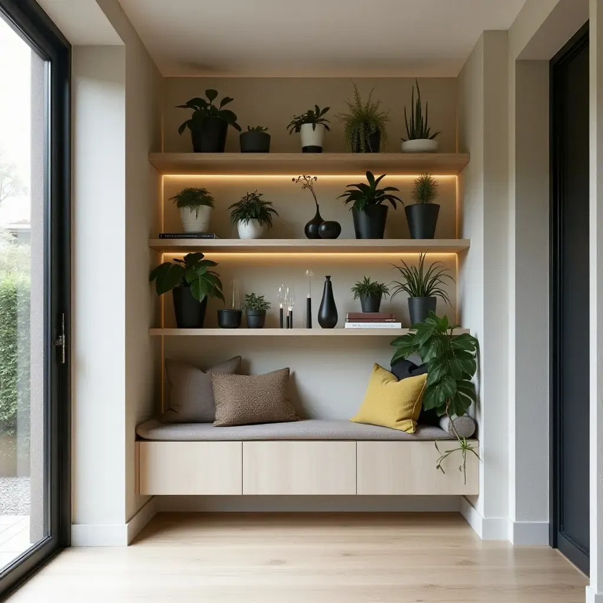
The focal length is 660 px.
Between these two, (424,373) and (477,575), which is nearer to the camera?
(477,575)

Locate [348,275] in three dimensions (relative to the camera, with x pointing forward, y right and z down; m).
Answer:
(4.21, 0.30, -0.16)

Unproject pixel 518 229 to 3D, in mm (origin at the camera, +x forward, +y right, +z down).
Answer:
(3447, 1132, -373)

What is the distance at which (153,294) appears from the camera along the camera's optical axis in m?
3.99

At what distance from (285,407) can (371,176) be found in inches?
56.8

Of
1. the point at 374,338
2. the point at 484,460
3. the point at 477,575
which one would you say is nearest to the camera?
the point at 477,575

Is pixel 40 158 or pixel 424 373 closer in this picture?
pixel 40 158

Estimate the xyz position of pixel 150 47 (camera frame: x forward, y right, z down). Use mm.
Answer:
(3783, -865, -1451)

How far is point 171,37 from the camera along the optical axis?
3.65 meters

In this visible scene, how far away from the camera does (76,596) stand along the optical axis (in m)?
2.74

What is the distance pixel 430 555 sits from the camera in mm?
3256

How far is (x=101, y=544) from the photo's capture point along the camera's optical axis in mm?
3350

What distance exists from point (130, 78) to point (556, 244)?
237 centimetres

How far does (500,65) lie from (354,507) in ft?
8.85

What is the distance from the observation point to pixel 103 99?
3.36m

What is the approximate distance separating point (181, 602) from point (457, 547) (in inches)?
57.4

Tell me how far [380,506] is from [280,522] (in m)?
0.65

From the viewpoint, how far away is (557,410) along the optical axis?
3336 millimetres

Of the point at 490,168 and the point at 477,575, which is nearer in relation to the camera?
the point at 477,575

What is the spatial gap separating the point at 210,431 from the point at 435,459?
1245 mm

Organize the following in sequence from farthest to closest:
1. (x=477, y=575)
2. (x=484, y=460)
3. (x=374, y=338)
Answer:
(x=374, y=338) → (x=484, y=460) → (x=477, y=575)

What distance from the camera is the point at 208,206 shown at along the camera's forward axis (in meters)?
3.98

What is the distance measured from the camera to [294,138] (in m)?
4.24
